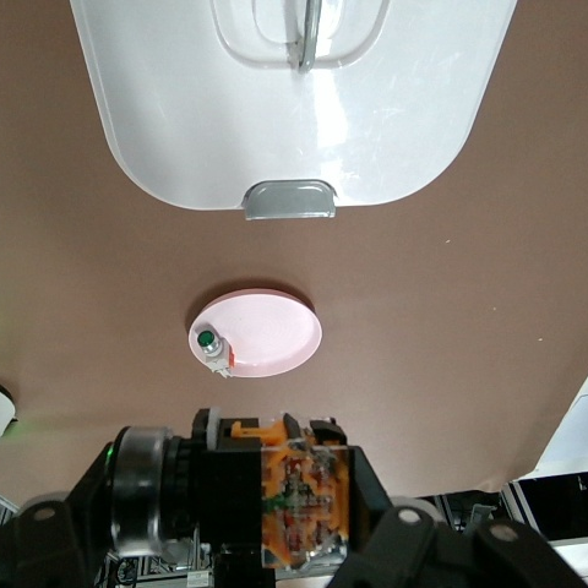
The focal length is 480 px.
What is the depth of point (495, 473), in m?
1.091
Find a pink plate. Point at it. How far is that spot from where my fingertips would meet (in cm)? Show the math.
Where the fingertips would meet: pixel (235, 478), depth ≈ 16.4 cm
Pink plate: pixel (270, 330), depth ≈ 65.2 cm
Ahead = object depth − fingertip depth = 65.2 − 16.4 = 48.8 cm
Right of the fingertips ≈ 1.8 cm
Down from the fingertips ≈ -2.0 cm
Total distance = √(ahead² + right² + down²) = √(48.8² + 1.8² + (-2.0)²) = 48.9 cm
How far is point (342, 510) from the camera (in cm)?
12.6
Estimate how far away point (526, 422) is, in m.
0.914
